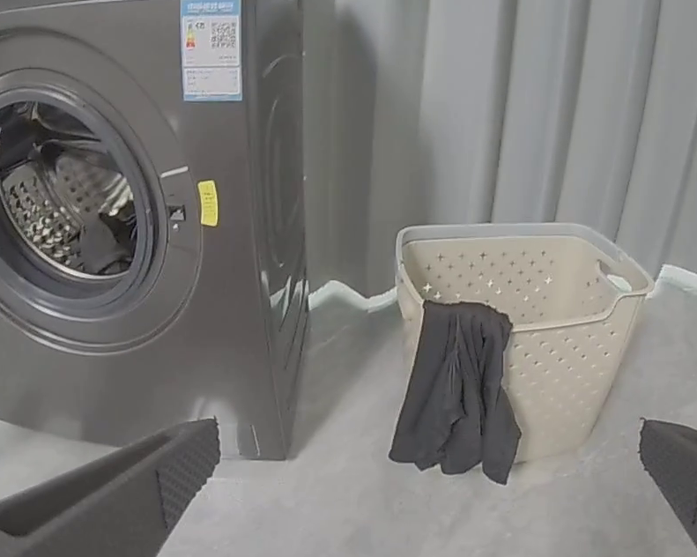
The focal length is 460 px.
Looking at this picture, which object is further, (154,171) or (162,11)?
(154,171)

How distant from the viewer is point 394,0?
0.85 metres

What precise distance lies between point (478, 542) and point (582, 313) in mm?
451

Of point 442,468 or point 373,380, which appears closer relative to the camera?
point 442,468

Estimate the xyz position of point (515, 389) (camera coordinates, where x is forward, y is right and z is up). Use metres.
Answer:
(0.660, 0.244, -0.172)

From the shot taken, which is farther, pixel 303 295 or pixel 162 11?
pixel 303 295

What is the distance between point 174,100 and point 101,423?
0.58 meters

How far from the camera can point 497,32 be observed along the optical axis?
861mm

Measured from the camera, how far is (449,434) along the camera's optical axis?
0.61m

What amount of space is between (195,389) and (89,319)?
0.19m

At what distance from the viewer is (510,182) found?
1.09m

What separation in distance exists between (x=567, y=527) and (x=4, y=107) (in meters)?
1.03

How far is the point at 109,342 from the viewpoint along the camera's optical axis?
664 millimetres

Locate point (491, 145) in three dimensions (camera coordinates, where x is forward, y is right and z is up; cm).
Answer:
(102.6, 34.0, 31.4)

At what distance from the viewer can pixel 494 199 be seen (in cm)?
113.1

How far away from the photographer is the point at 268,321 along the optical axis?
0.63 m

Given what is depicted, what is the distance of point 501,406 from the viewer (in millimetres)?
601
